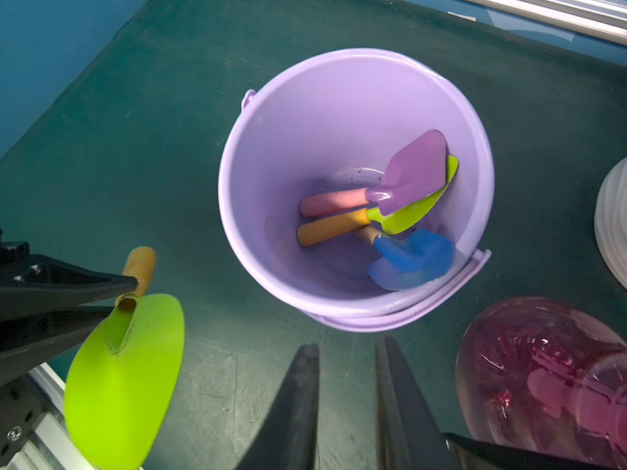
1. left or right of the gripper, the lilac bucket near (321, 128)?
left
2. How far would the fingers have to move in a straight line to touch the bottle? (Unit: centimetres) Digits only.
18.8
3. State the lateral offset of the purple trowel near (414, 178) with respect to the gripper tips. (Unit: centimetres) Digits only. Positive means right.
7.5
4. Would moving the gripper 20 cm in its pointing direction leave it still before the lilac bucket? Return a boolean.
True
5. The purple trowel near (414, 178) — how far ahead of the fingertips along the approach axis? (Unit: centimetres) Digits only.
19.9
